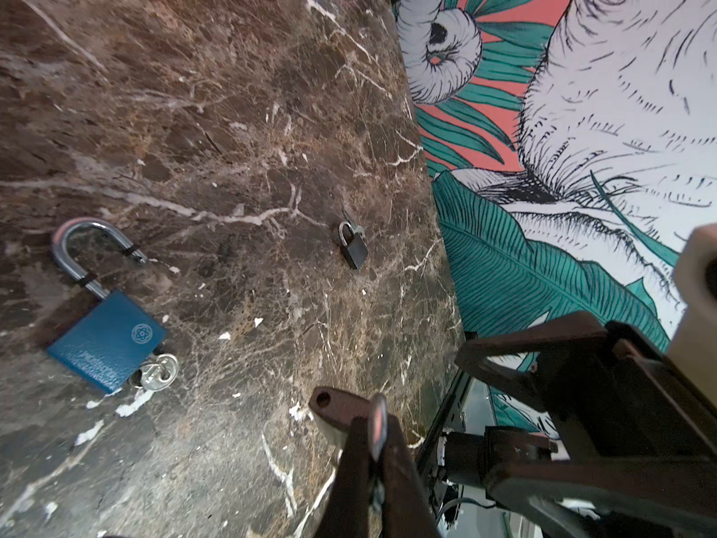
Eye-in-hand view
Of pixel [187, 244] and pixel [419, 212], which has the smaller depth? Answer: Pixel [187, 244]
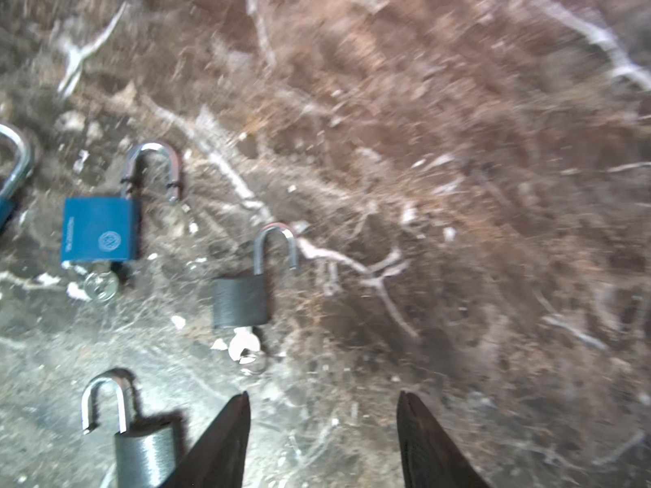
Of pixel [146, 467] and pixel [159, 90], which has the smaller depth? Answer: Pixel [146, 467]
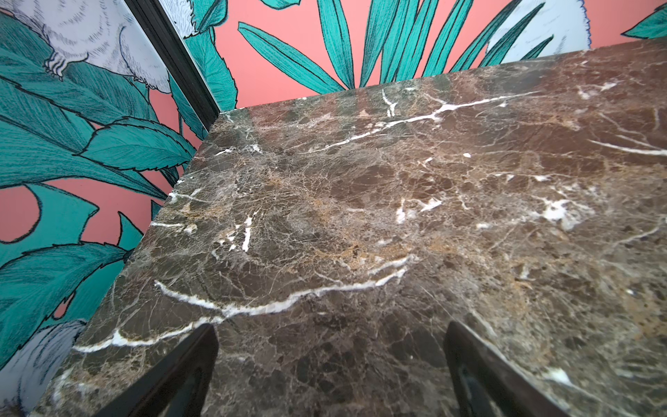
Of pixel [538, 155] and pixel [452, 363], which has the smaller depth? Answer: Pixel [452, 363]
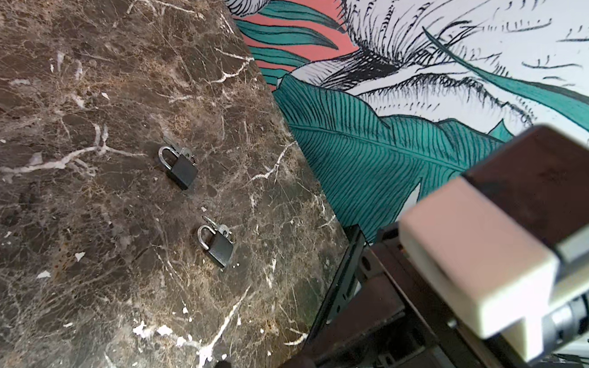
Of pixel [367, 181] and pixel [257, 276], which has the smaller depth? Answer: Pixel [257, 276]
